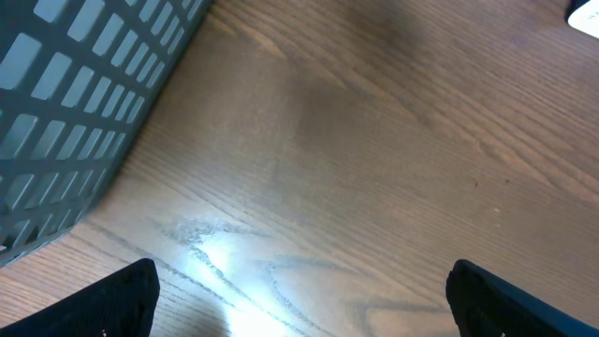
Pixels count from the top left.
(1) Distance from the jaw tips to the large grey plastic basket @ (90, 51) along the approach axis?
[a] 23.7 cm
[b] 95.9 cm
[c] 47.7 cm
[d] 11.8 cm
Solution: d
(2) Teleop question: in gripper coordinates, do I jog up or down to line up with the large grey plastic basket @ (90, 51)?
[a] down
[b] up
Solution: b
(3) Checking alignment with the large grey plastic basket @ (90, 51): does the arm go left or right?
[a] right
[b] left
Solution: b
